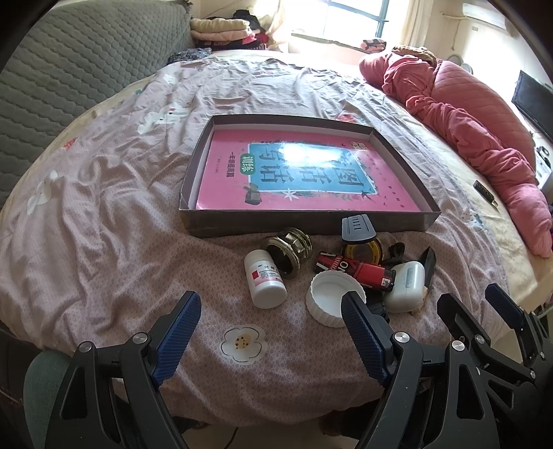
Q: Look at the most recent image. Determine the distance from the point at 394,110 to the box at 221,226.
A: About 699 millimetres.
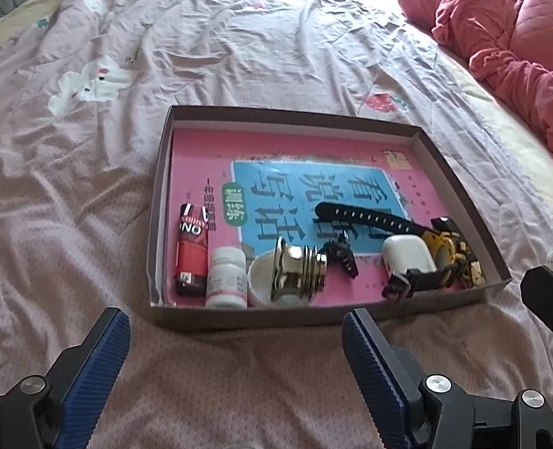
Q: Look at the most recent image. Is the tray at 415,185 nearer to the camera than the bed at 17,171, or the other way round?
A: The bed.
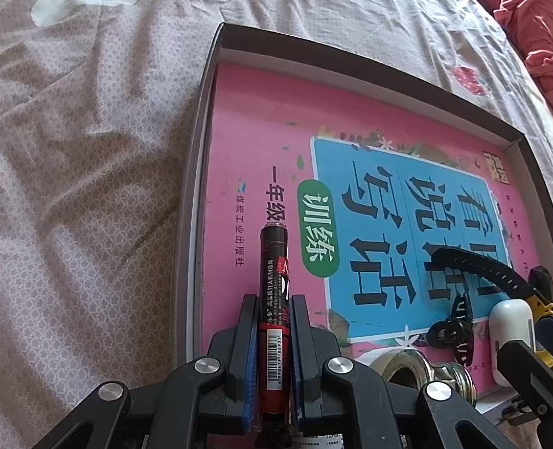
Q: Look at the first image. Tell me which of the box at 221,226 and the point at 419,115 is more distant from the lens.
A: The point at 419,115.
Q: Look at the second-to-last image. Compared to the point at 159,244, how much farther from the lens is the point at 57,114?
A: About 86 millimetres.
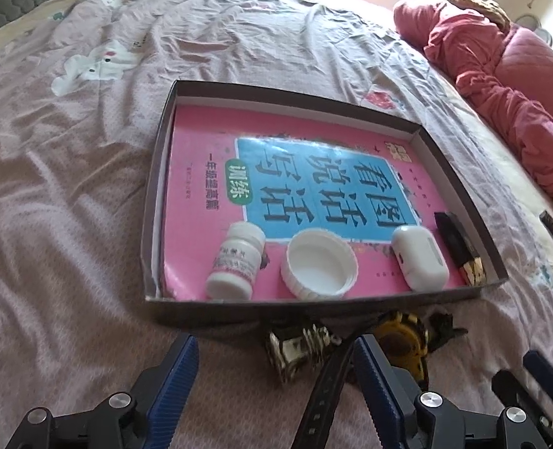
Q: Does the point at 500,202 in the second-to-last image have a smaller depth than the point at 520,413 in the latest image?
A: No.
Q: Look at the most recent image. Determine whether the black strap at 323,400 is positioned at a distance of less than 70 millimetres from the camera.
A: No.
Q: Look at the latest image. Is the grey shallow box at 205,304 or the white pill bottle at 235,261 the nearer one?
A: The grey shallow box.
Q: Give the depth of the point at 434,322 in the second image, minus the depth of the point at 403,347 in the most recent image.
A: 81 millimetres.
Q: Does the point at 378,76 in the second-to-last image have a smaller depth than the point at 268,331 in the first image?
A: No.
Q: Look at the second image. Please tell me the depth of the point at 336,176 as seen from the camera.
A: About 354 millimetres.
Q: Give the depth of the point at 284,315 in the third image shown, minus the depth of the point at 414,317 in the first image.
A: -66 millimetres.
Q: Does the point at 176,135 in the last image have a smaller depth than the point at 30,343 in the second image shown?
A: No.
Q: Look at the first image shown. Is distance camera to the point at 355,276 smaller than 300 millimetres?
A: Yes.
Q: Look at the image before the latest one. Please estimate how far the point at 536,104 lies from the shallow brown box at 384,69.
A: About 546 millimetres.
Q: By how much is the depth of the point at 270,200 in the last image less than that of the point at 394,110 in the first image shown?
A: 293 millimetres.
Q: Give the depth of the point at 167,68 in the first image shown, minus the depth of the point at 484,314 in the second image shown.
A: 305 millimetres.
